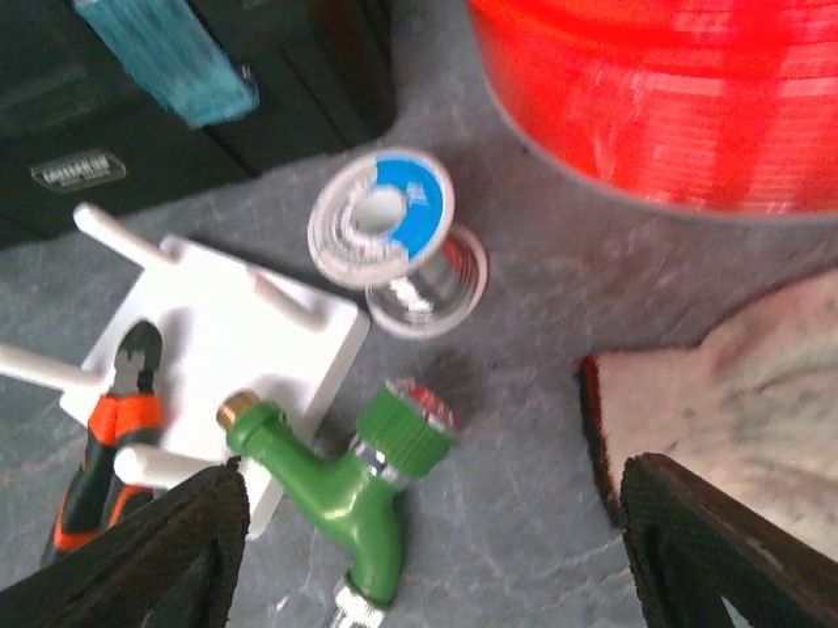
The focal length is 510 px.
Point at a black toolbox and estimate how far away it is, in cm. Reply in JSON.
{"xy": [85, 136], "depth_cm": 28.0}
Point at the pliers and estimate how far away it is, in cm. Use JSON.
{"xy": [126, 418], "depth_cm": 24.6}
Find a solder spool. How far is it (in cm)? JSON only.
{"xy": [385, 236], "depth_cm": 20.2}
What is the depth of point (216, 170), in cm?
32.1
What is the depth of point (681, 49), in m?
0.159
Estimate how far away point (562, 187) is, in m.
0.255
